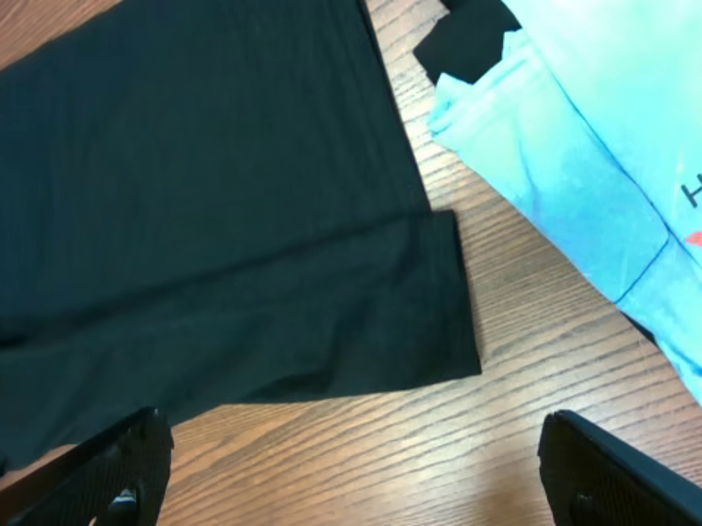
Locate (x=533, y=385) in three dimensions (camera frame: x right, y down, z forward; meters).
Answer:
(0.124, 0.083, 0.321)

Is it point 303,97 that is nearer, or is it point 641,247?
point 641,247

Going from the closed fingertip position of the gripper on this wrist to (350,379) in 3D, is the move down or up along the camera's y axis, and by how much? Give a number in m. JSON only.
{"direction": "down", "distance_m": 0.051}

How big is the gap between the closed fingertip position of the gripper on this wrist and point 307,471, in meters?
0.319

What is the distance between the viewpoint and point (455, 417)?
1.116 feet

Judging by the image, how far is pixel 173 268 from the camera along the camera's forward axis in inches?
14.31

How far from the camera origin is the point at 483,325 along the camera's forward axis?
12.57 inches

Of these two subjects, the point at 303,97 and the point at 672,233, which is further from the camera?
the point at 303,97

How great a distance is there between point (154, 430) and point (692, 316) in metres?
0.285

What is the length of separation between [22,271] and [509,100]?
0.401 meters

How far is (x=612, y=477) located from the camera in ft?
0.228

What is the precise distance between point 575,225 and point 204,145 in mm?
251

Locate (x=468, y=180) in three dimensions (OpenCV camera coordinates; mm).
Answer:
(75, -52, 300)

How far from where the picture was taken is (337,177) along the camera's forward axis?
0.319m

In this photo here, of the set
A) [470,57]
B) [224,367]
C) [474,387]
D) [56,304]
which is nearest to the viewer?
[470,57]

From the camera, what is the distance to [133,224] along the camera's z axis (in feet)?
1.198

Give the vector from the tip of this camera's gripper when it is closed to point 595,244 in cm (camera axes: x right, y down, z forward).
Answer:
(13.9, -4.5, 17.2)

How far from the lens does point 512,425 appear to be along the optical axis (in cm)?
33.1

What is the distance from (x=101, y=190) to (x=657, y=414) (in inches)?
16.76

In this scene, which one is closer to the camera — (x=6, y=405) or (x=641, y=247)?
(x=641, y=247)

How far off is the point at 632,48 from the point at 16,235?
0.461 m

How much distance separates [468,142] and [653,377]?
19.1 cm

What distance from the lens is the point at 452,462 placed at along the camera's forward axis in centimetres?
34.9

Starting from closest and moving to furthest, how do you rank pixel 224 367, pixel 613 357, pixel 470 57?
pixel 470 57 → pixel 613 357 → pixel 224 367

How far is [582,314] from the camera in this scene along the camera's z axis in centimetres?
30.2

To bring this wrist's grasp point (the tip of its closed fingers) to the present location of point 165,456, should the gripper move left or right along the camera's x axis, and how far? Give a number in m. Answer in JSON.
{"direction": "left", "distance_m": 0.037}

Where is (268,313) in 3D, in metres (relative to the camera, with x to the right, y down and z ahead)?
(-0.061, 0.037, 0.351)
